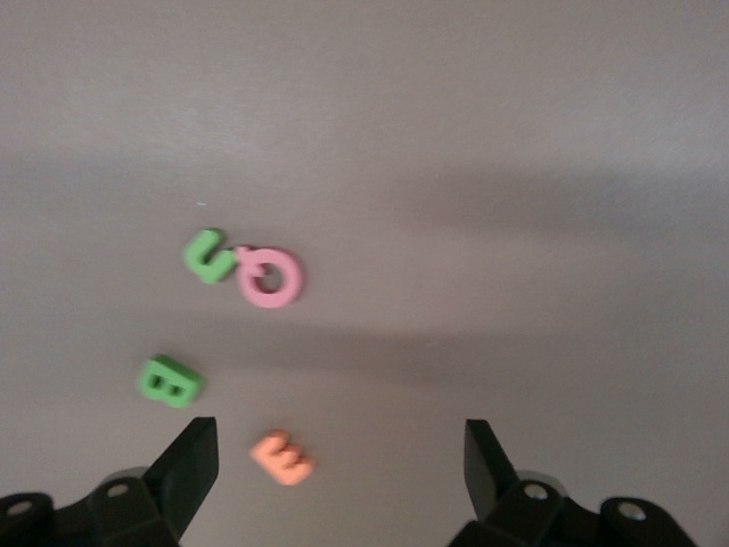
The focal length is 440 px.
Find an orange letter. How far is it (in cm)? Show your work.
Location: (280, 457)
Endpoints: (261, 437), (304, 480)
Span in pixels = √((304 − 261)² + (480 − 437)²) = 61 px
Physical span ≈ 3.6 cm
Distance = focal length × physical span ÷ span in pixels = 440 × 3.6 ÷ 61 = 26.0 cm
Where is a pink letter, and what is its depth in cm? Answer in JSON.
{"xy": [271, 277], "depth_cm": 24.3}
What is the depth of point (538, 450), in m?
0.257
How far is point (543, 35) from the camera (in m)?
0.204
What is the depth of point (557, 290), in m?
0.233
